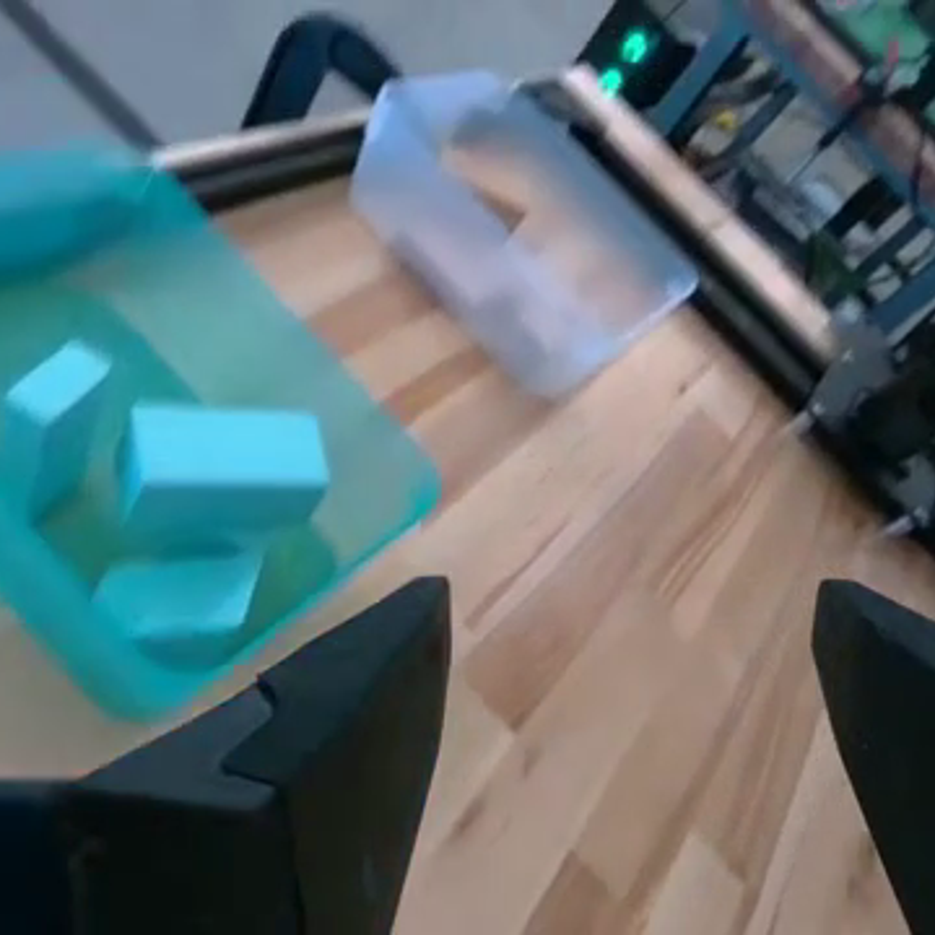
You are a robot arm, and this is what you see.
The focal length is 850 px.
Question: How far left/right must the TCP travel to sit in line with the small teal block at (x=222, y=466)?
Answer: 12.2 cm left

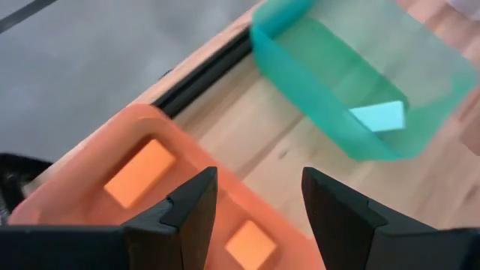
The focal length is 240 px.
Question: How far left/right must the TCP travel to sit in line with the orange bin at (x=73, y=201)?
Answer: 15.6 cm left

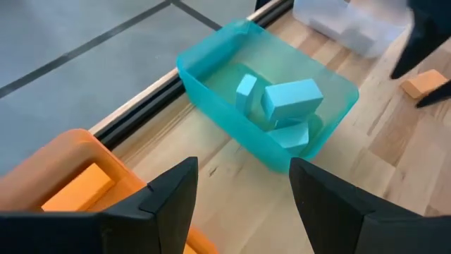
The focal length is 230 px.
Question: How far left/right must the TCP travel to sit in line with the small teal block at (x=292, y=99)?
Answer: 6.0 cm right

